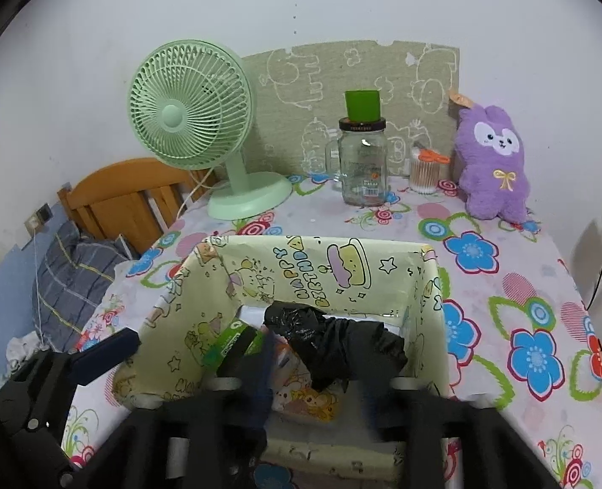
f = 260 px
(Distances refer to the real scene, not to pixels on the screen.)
Q1. How far apart, point to point, are the spot at pixel <523, 256> and the spot at pixel <484, 177>?
A1. approximately 140 mm

Q2. How far apart, point to point, are the spot at pixel <438, 384> and the spot at pixel <410, 314>?
A2. approximately 86 mm

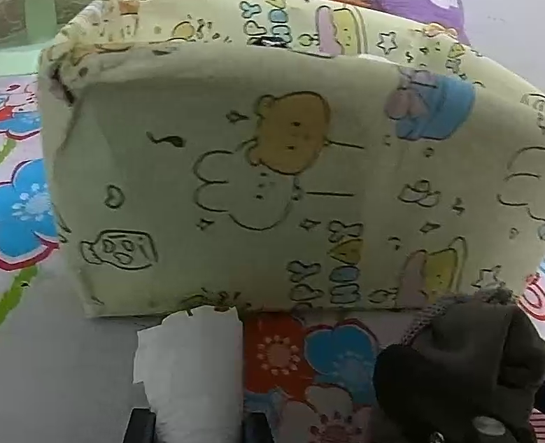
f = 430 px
Q3. How far apart, point to point, are the spot at pixel <13, 383> and the spot at pixel <529, 290>?
A3. approximately 254 mm

Q4. How far apart, point to point, are the spot at pixel <1, 432> and the spot at pixel <81, 395>?
A4. approximately 31 mm

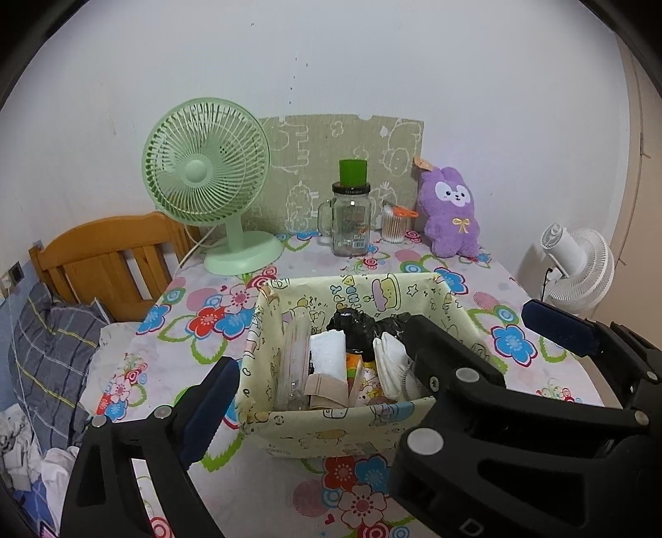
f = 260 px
Q5. How far apart, point to point, are the spot at pixel <358, 395> and the spot at pixel <252, 163>?
A5. approximately 343 mm

Q6. How far apart, point to point, are the spot at pixel <492, 103> and the spot at pixel <205, 267>?
A6. approximately 818 mm

